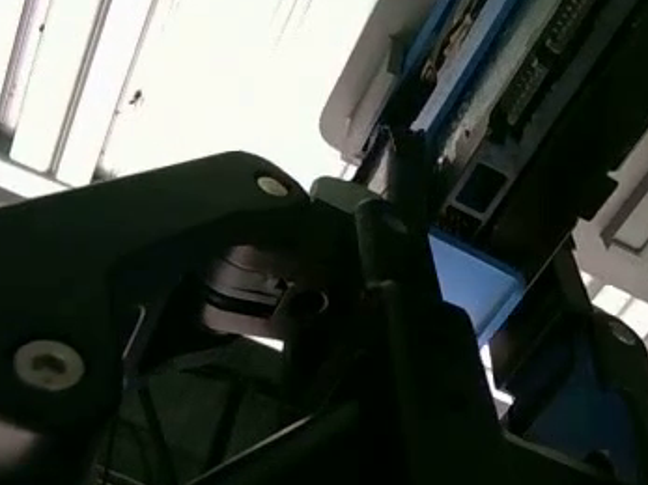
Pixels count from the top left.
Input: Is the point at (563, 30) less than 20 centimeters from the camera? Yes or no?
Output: Yes.
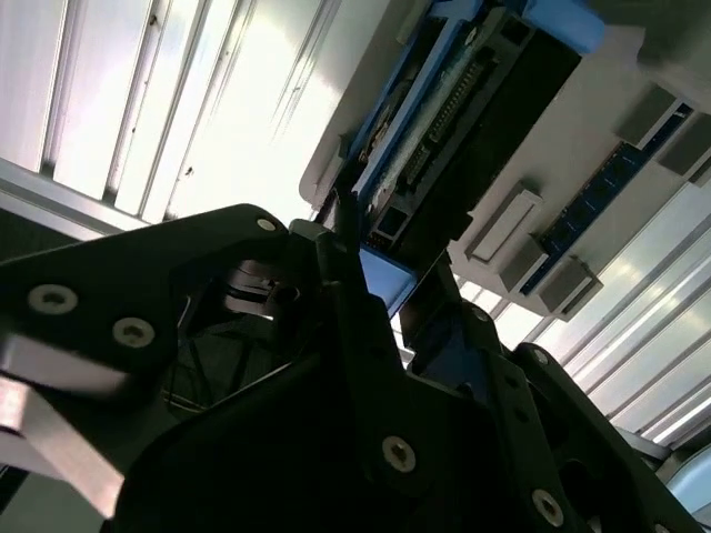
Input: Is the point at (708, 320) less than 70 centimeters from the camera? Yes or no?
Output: Yes.
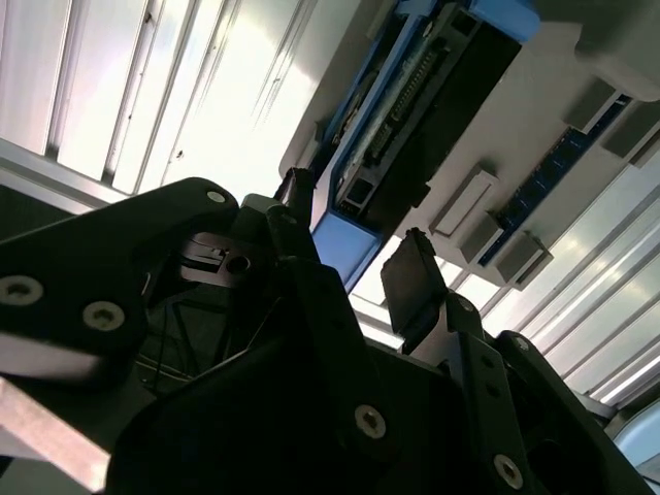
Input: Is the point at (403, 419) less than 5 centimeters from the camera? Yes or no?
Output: No.
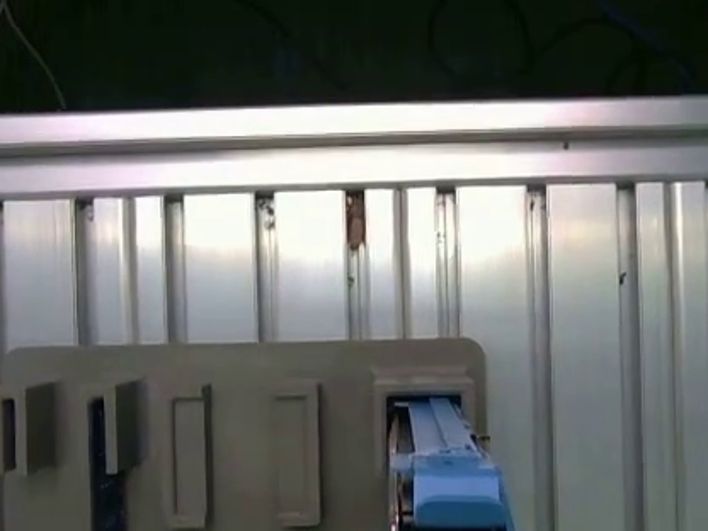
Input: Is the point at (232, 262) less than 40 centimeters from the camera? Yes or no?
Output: Yes.
